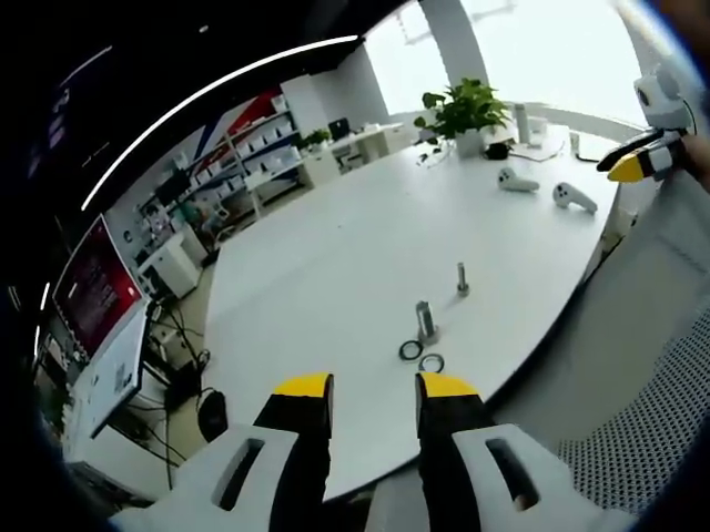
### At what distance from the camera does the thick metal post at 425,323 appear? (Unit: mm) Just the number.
293

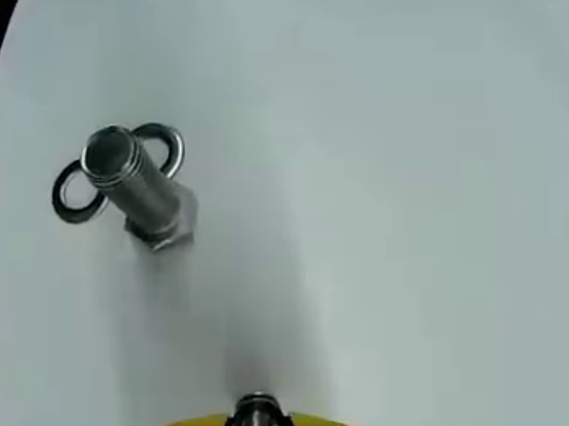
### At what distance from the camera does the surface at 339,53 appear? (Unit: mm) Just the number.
188

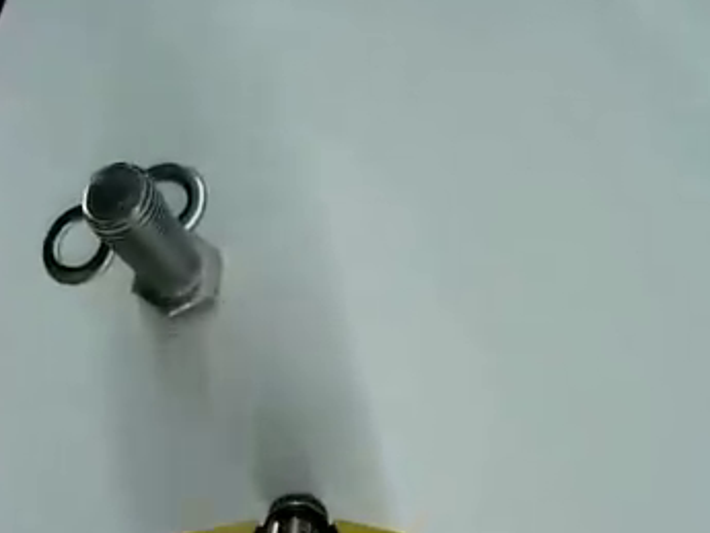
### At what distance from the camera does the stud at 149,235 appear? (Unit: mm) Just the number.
99

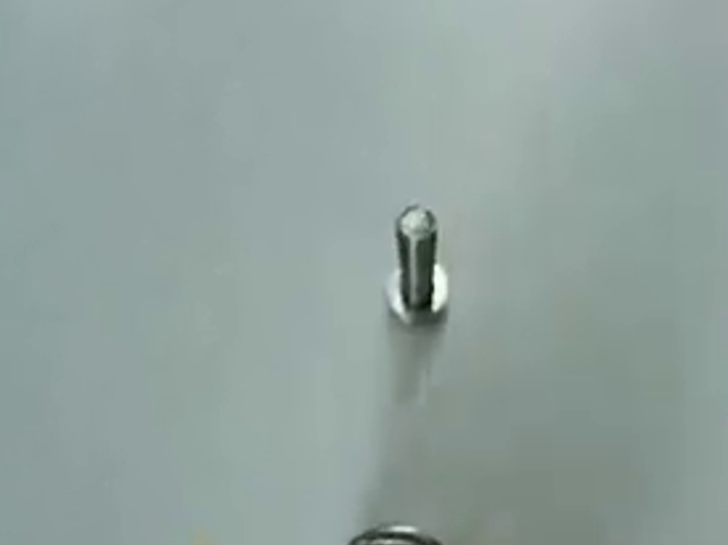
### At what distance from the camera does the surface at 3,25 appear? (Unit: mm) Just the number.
278

